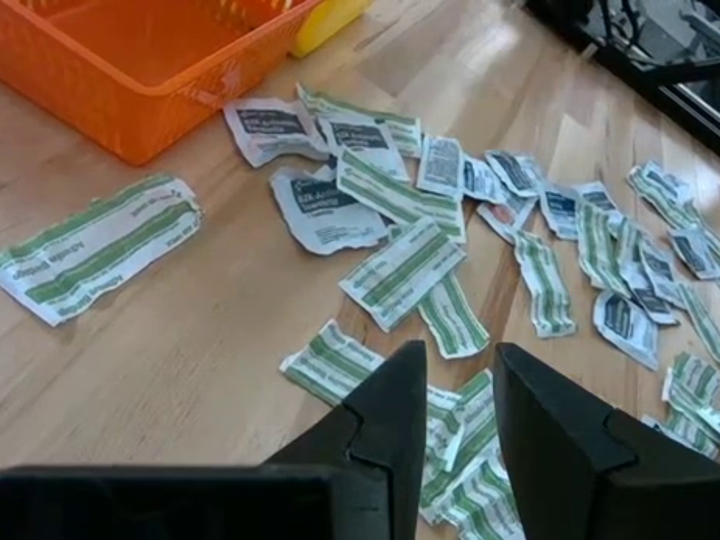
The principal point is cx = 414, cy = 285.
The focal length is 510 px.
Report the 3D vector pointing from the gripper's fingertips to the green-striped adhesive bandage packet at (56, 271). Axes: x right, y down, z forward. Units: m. (-0.148, -0.024, 0.083)
